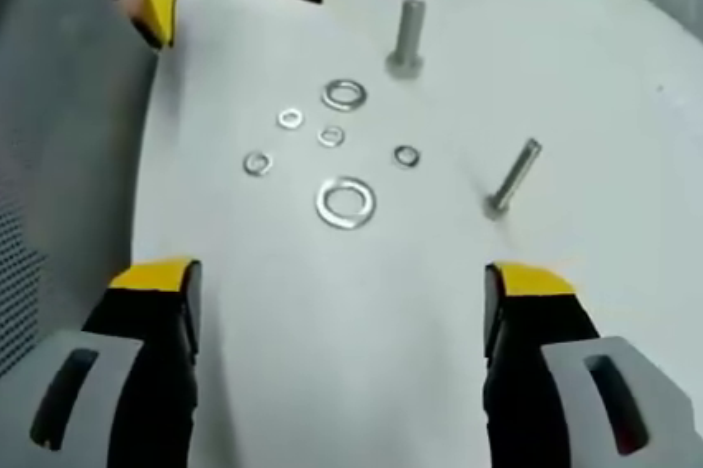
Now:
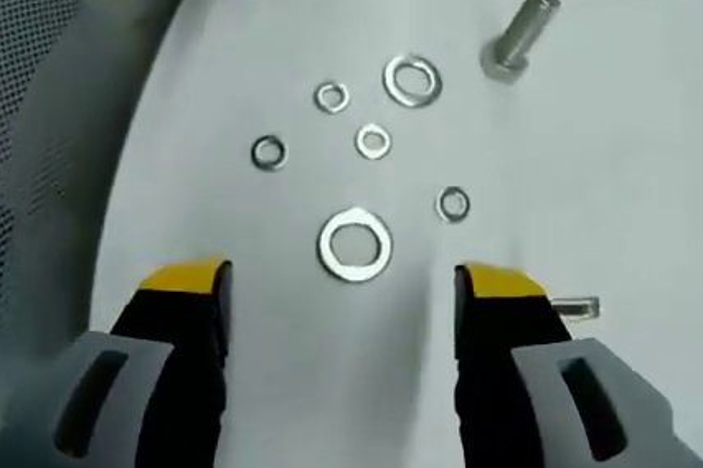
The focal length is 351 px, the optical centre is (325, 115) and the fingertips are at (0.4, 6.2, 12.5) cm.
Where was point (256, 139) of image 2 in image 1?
[244, 157]
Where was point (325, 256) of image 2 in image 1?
[324, 214]
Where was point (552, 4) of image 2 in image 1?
[420, 4]
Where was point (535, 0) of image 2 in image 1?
[408, 9]
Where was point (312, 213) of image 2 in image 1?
[304, 191]
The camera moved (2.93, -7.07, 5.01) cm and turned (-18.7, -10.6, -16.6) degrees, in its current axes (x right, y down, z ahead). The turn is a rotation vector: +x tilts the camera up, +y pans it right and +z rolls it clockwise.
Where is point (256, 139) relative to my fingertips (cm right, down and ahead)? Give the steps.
Same point in image 1: (244, 157)
Lens distortion: small
Corrected for the turn = (244, 157) rotated by (18.7, 10.6, 16.6) degrees = (317, 27)
Parallax in y = 27 − 139 = -112 px
Pixels from centre = 27 − 115 = -88 px
Depth = (focal length × move down − pixels from centre × move ahead) / parallax = (351 × (-7.07) − (-88) × 5.01) / (-112) = (-2481.57 − (-440.88)) / (-112) = -2040.69 / (-112) = 18.2 cm
Right of the camera = (x − centre x) × depth / focal length = (256 − 325) × 18.2 / 351 = -3.6 cm
Down from the camera = (y − centre y) × depth / focal length = (139 − 115) × 18.2 / 351 = 1.2 cm
From the fingertips = (right, down, depth) − fingertips = (-3.6, 1.2, 18.2) − (0.4, 6.2, 12.5) = (-4.0, -5.0, 5.7) cm
Is that point where the fingertips would close? no
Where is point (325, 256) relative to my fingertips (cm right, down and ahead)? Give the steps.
Same point in image 1: (324, 214)
Lens distortion: small
Corrected for the turn = (324, 214) rotated by (18.7, 10.6, 16.6) degrees = (377, 104)
Parallax in y = 104 − 256 = -152 px
Pixels from centre = 104 − 115 = -11 px
Depth = (focal length × move down − pixels from centre × move ahead) / parallax = (351 × (-7.07) − (-11) × 5.01) / (-152) = (-2481.57 − (-55.11)) / (-152) = -2426.46 / (-152) = 16.0 cm
Right of the camera ≈ 0.0 cm
Down from the camera ≈ 6.8 cm
From the fingertips = (right, down, depth) − fingertips = (0.0, 6.8, 16.0) − (0.4, 6.2, 12.5) = (-0.4, 0.6, 3.5) cm
Is that point where the fingertips would close? no
